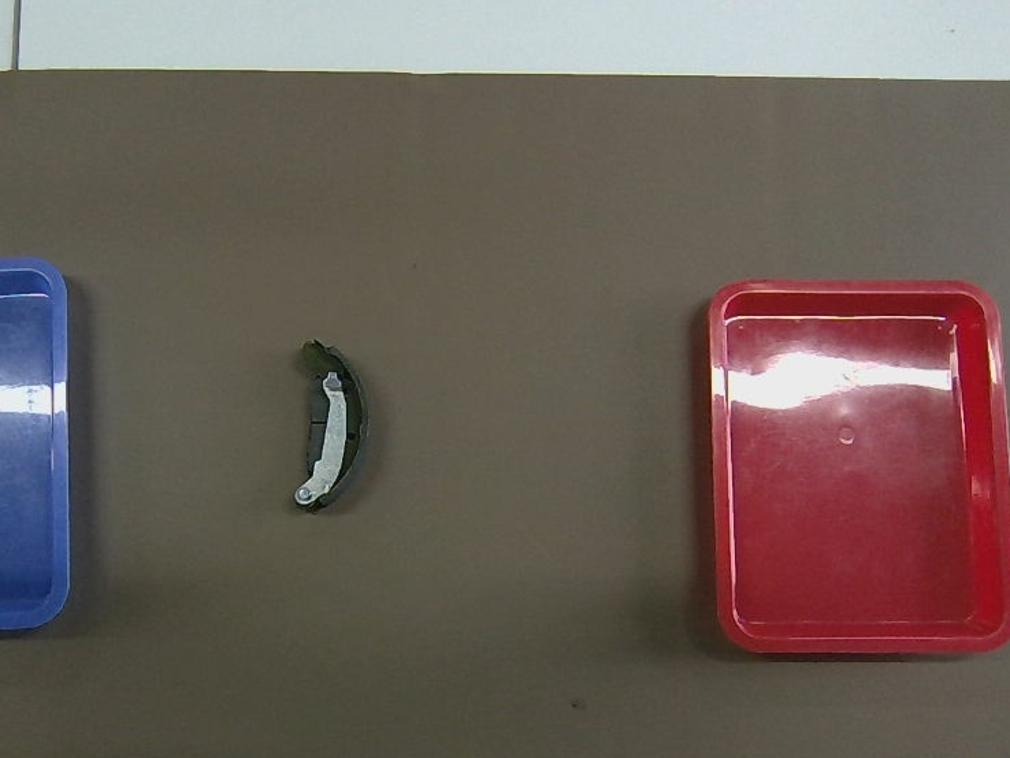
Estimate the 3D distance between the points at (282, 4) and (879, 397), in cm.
67.8
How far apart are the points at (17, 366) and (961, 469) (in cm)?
86.9
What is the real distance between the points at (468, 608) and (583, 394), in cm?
22.4
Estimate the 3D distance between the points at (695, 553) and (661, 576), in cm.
3.8
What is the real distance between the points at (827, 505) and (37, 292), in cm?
74.9
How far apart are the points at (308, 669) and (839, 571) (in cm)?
48.6
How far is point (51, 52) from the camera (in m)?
0.911
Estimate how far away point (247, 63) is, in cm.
90.7
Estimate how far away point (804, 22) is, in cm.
91.1
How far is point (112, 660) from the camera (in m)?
0.840
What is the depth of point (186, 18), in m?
0.911
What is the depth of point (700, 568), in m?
0.847
